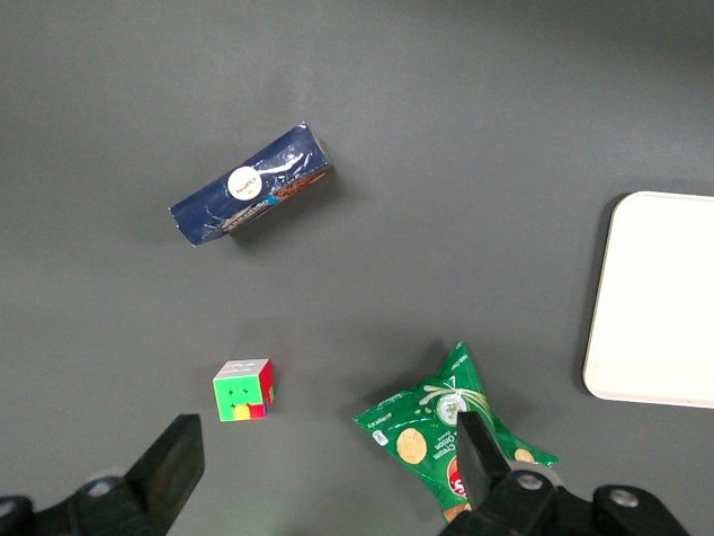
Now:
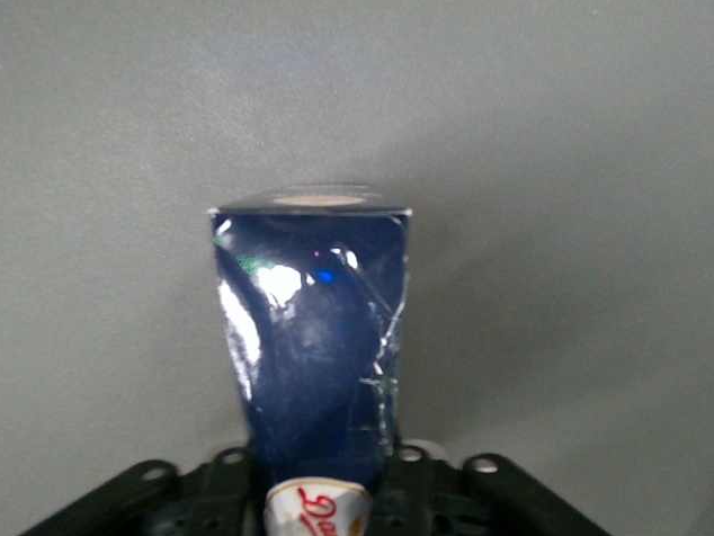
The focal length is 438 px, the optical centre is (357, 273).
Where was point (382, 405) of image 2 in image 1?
moved
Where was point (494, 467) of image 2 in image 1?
on the gripper
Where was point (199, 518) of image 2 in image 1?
on the gripper
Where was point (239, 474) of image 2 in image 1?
on the gripper
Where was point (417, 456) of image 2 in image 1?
on the gripper
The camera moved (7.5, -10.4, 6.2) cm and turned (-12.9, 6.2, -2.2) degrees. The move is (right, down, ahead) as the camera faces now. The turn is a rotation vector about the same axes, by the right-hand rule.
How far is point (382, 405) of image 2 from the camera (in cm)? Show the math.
In image 1: it moved, so can't triangulate
Estimated depth: about 10.2 cm
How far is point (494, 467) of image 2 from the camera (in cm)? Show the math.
In image 1: it moves with the camera, so can't triangulate
Estimated depth: about 10.6 cm
